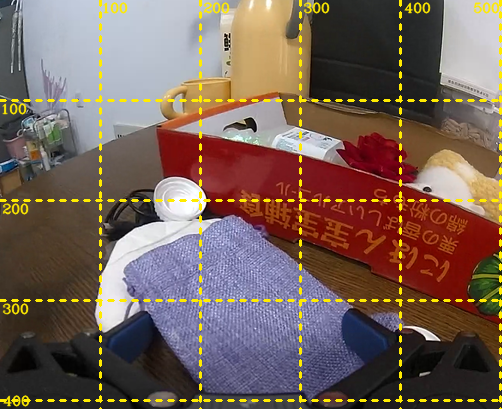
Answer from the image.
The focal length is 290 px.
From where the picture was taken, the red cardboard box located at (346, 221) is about 177 mm away.
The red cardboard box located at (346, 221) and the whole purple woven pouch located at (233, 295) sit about 84 mm from each other.
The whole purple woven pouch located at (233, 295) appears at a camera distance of 156 mm.
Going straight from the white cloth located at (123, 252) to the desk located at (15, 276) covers 115 mm.
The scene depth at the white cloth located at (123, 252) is 176 mm.
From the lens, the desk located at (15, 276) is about 176 mm away.
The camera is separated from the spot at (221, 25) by 518 mm.
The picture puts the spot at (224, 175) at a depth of 215 mm.
